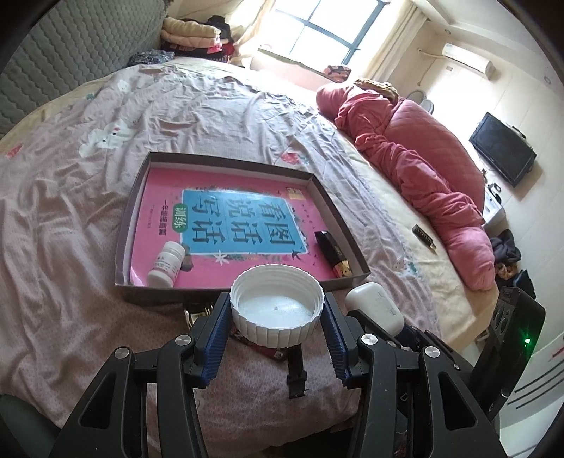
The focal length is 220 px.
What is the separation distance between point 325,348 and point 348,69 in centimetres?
328.3

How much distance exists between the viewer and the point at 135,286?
155 mm

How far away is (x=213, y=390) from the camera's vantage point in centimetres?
15.6

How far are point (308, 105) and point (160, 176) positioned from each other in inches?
33.82

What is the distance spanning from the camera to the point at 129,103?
379 millimetres

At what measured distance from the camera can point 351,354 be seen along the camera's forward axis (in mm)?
71

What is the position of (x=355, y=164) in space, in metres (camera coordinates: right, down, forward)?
(0.268, -0.269, 0.690)

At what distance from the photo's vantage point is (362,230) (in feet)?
1.364

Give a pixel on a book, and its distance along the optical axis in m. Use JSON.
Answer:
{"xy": [229, 226], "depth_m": 0.281}

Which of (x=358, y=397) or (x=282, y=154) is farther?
(x=282, y=154)

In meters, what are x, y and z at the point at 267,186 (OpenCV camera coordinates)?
(-0.019, -0.096, 0.372)

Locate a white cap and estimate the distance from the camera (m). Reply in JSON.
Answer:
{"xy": [277, 310], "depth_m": 0.115}

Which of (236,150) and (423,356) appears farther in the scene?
(236,150)

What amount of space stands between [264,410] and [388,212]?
0.559 m

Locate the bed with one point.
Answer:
(88, 218)

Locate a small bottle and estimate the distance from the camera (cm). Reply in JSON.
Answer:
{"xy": [166, 264], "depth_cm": 18.4}

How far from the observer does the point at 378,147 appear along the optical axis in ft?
2.478

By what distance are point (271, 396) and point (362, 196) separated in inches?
19.25

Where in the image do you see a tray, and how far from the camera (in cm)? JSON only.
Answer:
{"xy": [122, 254], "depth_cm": 17.7}

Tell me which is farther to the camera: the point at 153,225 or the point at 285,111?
the point at 285,111

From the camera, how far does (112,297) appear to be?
0.154 m

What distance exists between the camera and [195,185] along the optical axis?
0.306 m

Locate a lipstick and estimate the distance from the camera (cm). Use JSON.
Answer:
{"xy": [331, 252], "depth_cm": 29.8}
